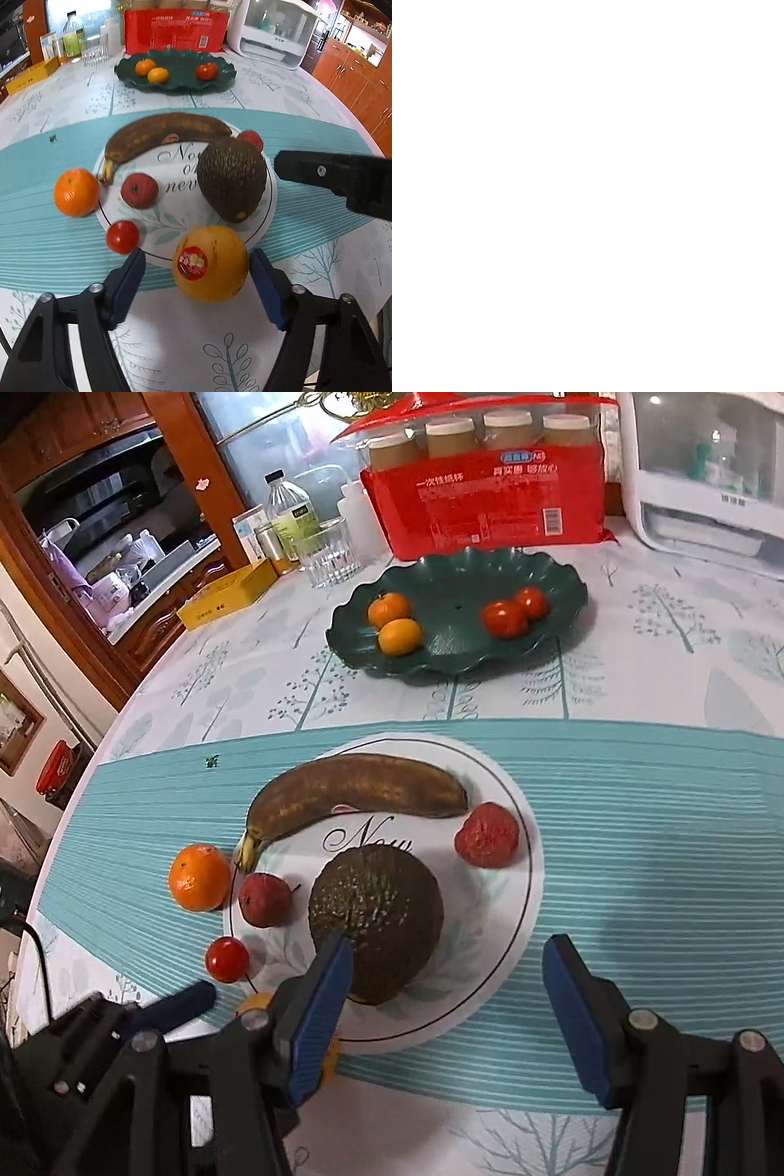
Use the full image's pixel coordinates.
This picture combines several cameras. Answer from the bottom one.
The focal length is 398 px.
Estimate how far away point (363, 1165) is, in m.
0.143
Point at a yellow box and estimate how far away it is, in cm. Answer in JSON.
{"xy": [222, 596], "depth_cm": 49.3}
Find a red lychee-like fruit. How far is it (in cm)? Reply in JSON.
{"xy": [487, 836], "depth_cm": 18.7}
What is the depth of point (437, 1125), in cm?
15.0
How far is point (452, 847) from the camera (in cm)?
21.8
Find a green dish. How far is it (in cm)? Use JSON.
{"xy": [459, 651], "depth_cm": 29.7}
